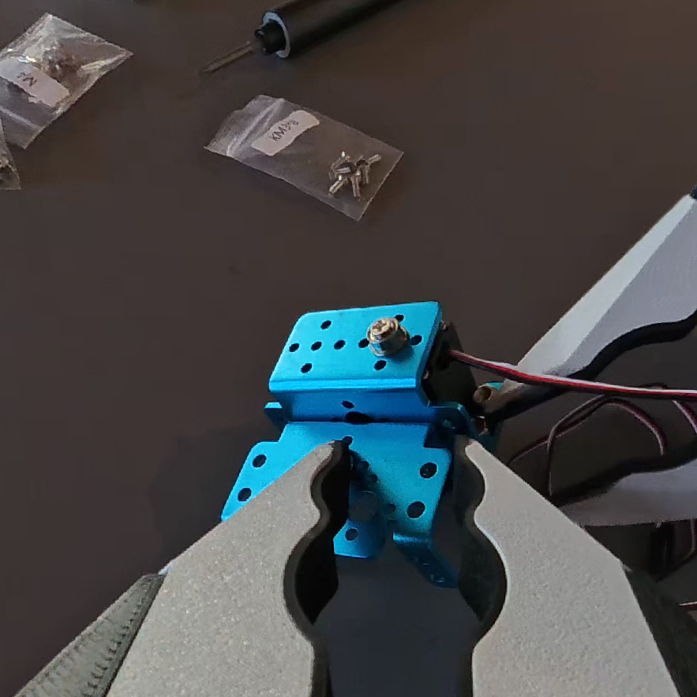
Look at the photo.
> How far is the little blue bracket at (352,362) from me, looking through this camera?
Depth: 15.6 centimetres.
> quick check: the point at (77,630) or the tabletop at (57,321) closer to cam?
The closer one is the point at (77,630).
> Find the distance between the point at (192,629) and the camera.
Looks like 8.1 centimetres.
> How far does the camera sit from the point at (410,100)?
It's about 29.3 centimetres away.
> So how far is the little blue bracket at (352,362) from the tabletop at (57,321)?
Around 11.0 centimetres, point to point.
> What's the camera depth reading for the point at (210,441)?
It's about 19.3 centimetres away.
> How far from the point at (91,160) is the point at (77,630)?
I'd say 16.9 centimetres.
